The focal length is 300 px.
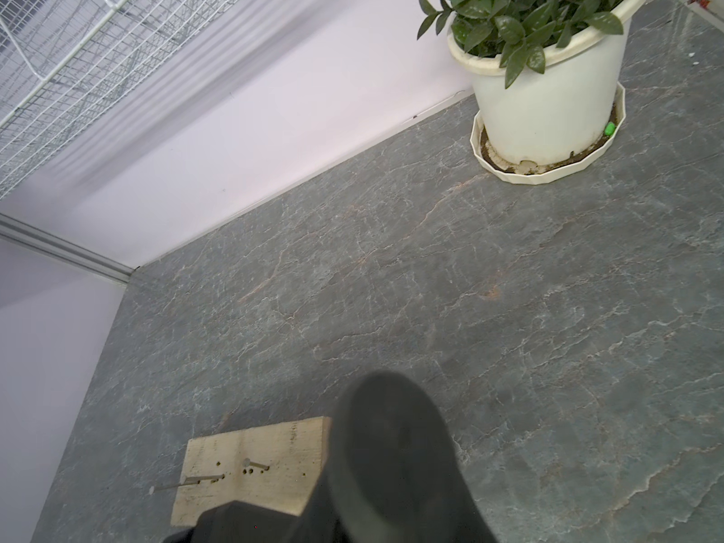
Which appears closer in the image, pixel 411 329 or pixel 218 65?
pixel 411 329

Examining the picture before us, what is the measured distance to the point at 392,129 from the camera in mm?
545

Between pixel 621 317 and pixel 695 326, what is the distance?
4.6cm

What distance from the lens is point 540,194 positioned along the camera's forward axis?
329 millimetres

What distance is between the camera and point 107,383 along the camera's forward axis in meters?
0.628

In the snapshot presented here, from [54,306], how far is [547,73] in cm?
95.3

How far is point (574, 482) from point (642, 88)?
39.0 cm

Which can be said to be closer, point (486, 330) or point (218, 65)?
point (486, 330)

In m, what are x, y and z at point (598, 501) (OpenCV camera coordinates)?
(0.174, 0.157, 0.213)

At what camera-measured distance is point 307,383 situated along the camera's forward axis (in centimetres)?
38.8

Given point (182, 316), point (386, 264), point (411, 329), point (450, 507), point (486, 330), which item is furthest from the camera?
point (182, 316)

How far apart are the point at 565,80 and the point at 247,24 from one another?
1.333ft

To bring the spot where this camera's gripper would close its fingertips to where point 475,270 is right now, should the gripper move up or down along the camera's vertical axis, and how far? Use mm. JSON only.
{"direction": "up", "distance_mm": 49}

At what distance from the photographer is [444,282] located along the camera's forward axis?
1.142ft

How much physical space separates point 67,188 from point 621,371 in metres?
0.898

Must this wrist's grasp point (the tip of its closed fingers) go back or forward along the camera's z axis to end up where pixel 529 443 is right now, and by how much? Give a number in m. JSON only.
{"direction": "forward", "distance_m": 0.152}

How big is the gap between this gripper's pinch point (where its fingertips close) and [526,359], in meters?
0.230

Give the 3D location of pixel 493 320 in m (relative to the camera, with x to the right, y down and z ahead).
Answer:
(0.136, 0.046, 0.302)

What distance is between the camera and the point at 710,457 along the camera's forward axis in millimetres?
192

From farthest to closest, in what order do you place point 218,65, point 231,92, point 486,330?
point 231,92 > point 218,65 > point 486,330

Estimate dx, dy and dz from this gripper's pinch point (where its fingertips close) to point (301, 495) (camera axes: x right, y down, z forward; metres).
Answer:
(-0.063, 0.145, 0.196)

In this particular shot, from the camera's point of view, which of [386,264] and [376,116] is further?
[376,116]

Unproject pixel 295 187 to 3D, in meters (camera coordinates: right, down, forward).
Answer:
(-0.124, -0.150, 0.587)

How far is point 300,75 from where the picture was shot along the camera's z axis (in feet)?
1.548

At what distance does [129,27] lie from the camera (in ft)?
0.912

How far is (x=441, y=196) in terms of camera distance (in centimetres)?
40.1

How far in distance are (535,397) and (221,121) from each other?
582 millimetres
